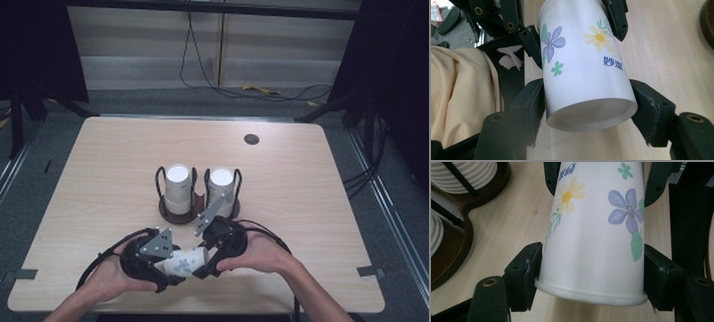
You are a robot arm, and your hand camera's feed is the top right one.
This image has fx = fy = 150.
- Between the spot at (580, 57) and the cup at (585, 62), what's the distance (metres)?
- 0.003 m
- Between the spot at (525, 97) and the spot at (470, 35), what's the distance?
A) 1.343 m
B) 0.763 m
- A) 1.343 m
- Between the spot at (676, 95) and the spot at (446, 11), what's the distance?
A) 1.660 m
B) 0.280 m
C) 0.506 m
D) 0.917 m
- A) 1.660 m
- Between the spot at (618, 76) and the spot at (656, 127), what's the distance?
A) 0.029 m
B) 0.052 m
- A) 0.029 m
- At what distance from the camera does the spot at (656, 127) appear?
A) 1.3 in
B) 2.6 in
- B) 2.6 in
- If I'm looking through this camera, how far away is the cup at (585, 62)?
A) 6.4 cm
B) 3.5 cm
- A) 6.4 cm
